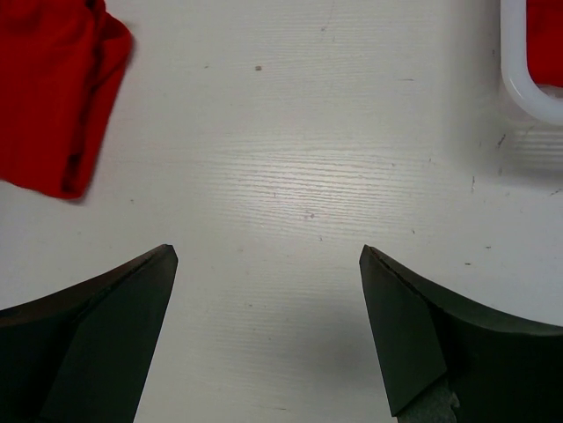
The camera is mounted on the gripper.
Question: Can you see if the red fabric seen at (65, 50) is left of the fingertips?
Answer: yes

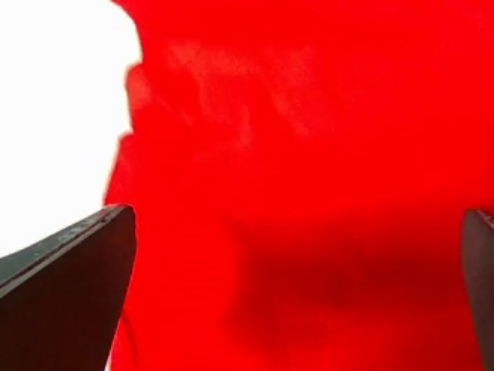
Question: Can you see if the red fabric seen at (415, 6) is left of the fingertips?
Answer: no

